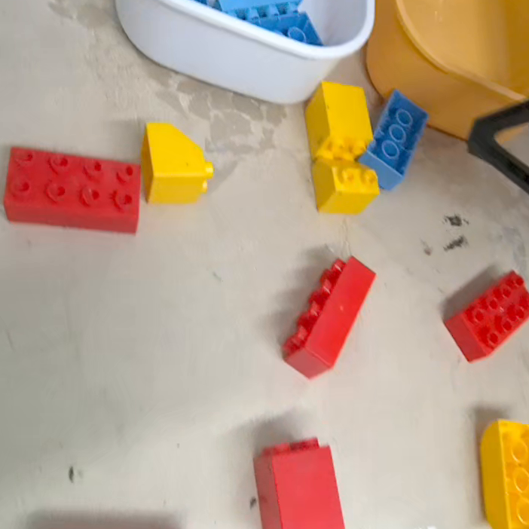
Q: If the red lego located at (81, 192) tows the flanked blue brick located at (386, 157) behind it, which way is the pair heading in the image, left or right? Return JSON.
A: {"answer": "left"}
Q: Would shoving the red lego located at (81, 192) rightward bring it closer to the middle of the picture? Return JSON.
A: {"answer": "yes"}
